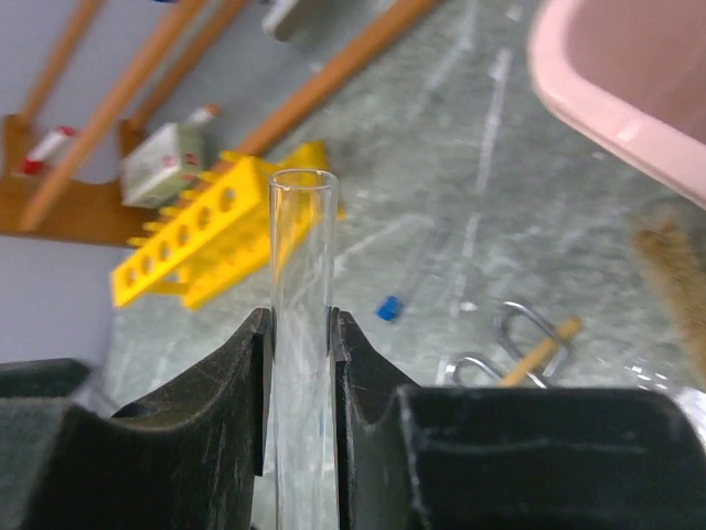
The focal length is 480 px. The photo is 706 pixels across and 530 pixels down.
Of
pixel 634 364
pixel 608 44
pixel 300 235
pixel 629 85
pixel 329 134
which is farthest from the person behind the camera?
pixel 329 134

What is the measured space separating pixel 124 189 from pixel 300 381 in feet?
1.62

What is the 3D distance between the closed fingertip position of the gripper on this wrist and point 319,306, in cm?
0.7

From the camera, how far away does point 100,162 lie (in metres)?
0.56

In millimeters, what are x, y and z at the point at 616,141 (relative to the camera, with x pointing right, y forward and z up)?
(82, 154, 39)

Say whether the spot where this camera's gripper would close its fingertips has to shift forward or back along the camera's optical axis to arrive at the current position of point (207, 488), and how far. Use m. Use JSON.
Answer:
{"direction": "back", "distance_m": 0.080}

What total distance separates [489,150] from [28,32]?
549 millimetres

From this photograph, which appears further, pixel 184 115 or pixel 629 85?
pixel 184 115

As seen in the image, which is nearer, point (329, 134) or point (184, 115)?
point (329, 134)

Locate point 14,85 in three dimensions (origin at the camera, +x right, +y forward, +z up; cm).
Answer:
(-39.1, 52.3, 20.7)

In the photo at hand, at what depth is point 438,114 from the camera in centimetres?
35.9

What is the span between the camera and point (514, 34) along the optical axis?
0.33 meters

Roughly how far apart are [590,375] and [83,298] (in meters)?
0.62

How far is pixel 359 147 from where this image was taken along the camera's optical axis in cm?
40.5

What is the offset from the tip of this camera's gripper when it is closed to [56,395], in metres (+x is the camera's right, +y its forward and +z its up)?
(-0.108, 0.042, -0.036)

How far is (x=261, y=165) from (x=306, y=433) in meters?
0.24

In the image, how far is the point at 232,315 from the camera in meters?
0.49

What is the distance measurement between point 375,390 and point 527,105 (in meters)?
0.29

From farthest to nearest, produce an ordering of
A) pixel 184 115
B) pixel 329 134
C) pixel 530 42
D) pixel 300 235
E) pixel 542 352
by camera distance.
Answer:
pixel 184 115 > pixel 329 134 > pixel 530 42 > pixel 542 352 > pixel 300 235

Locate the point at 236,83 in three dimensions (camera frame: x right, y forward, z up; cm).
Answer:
(-12.7, 51.1, 19.7)

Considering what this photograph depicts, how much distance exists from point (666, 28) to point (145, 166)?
0.48m

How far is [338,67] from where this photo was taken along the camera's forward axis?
1.293 ft

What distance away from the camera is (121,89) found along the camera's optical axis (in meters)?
0.34

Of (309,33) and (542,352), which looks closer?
(542,352)

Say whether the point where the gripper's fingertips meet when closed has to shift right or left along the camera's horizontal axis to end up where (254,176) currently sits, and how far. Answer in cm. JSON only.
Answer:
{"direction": "left", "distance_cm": 5.8}

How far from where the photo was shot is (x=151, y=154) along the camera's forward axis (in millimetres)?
514

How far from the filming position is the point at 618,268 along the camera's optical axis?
280 millimetres
